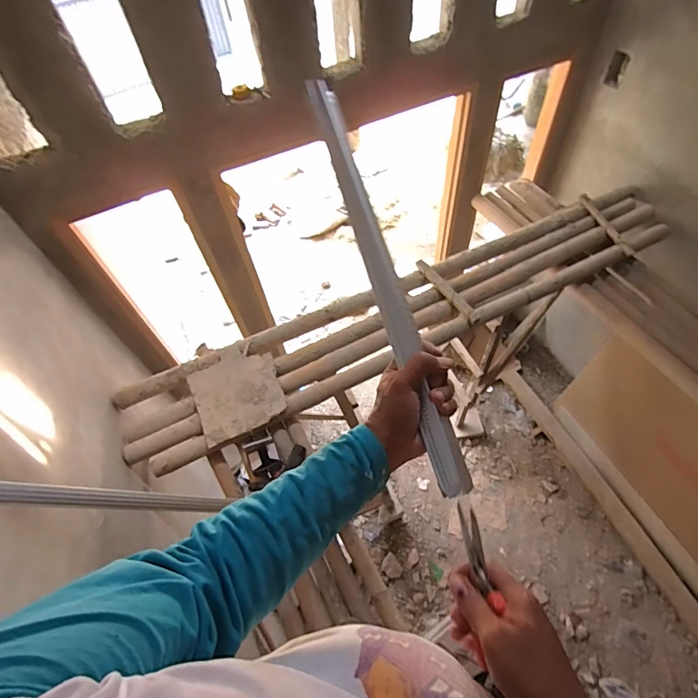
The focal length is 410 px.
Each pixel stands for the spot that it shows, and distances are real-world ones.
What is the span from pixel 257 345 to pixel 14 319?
0.851 metres

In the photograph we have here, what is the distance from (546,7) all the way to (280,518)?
281.1 cm

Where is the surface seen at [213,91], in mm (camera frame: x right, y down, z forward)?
(-530, -1009, 1608)

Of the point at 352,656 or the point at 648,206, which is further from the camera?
the point at 648,206

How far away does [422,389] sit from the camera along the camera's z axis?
0.464 m

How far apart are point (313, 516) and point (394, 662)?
138mm

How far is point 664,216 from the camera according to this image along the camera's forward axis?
228.8 cm

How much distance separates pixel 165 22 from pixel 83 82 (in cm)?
36.6

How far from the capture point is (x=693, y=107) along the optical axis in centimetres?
198.2

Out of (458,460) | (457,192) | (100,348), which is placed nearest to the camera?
(458,460)

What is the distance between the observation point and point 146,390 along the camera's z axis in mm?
1826

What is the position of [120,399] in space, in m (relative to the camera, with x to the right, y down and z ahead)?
(-0.996, 0.218, 1.789)

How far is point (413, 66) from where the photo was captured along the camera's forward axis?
1904mm

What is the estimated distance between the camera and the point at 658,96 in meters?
2.105

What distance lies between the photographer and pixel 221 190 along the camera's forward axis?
75.27 inches

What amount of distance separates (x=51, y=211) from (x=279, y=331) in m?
1.044

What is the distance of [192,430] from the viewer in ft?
5.491

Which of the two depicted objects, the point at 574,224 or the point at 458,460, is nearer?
the point at 458,460

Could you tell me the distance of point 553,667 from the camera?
34.2 cm

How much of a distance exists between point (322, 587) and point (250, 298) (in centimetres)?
145.1

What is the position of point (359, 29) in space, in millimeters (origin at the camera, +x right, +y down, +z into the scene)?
(45, -1330, 1707)

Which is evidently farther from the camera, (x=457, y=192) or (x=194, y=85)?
(x=457, y=192)

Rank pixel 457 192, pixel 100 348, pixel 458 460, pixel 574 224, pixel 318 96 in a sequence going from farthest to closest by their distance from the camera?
pixel 457 192, pixel 574 224, pixel 100 348, pixel 318 96, pixel 458 460
